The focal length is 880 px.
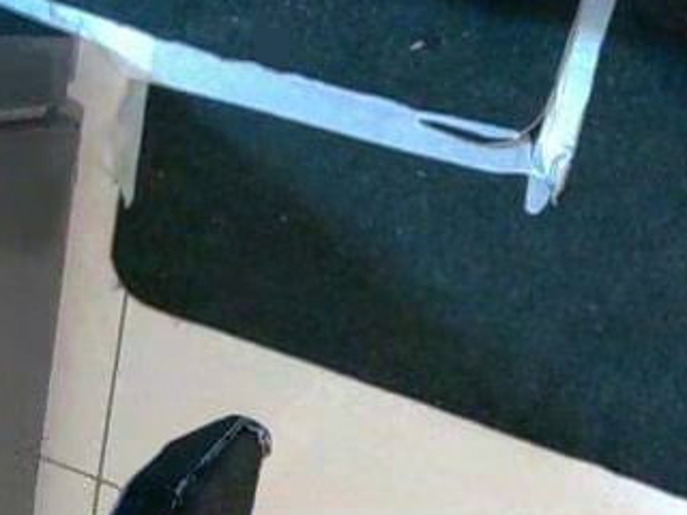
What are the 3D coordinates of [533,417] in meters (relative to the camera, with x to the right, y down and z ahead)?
(0.143, 0.120, 0.643)

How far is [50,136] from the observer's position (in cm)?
66.9

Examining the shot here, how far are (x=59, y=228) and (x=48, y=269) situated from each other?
0.109 feet

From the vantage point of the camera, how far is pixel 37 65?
25.44 inches

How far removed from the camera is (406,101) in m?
0.618

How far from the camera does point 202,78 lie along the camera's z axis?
2.188 ft

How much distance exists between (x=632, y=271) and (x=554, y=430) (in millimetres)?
136

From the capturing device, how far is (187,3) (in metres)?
0.657

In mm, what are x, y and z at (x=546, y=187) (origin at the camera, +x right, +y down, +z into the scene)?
(140, -49, 600)

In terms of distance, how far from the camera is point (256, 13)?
0.640 metres

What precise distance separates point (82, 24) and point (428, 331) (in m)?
0.339

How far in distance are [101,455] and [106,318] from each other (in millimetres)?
126

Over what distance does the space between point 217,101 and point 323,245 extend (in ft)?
0.422

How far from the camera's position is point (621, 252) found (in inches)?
23.36

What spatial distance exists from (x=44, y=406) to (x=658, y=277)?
1.724 ft

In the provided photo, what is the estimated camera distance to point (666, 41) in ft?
1.815

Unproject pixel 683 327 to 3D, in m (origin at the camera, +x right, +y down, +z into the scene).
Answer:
(0.240, 0.048, 0.591)

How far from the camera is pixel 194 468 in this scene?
0.091 metres
